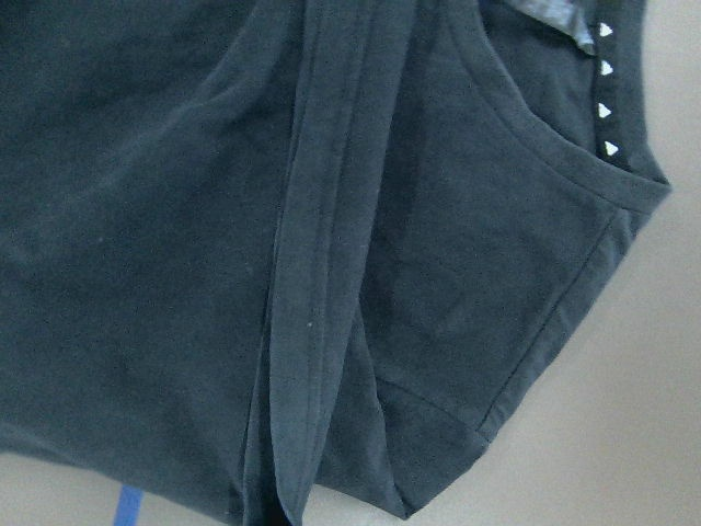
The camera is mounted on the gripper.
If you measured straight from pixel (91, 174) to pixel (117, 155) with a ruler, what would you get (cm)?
1.4 centimeters
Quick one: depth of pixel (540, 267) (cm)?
23.0 centimeters
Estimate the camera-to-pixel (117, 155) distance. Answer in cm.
21.6 centimeters
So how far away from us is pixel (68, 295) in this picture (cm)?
21.0 centimeters
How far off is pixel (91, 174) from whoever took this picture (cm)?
21.4 centimeters
